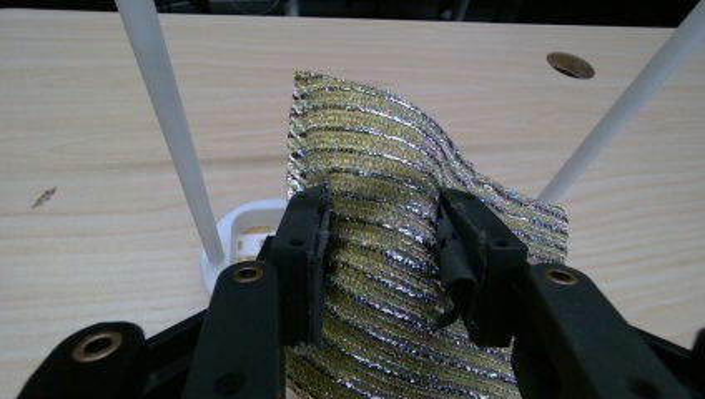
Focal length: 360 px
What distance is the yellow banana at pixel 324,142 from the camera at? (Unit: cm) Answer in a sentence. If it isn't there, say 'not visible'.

not visible

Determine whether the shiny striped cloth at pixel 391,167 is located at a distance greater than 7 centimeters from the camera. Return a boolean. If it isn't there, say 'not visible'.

true

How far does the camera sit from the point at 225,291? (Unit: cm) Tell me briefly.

6.5 centimeters from the camera.

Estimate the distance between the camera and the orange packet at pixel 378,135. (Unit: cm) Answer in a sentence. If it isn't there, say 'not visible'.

not visible

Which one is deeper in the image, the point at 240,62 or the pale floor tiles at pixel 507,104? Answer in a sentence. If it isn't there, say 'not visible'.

not visible

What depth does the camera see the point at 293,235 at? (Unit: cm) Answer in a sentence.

I'd say 7.9 centimeters.

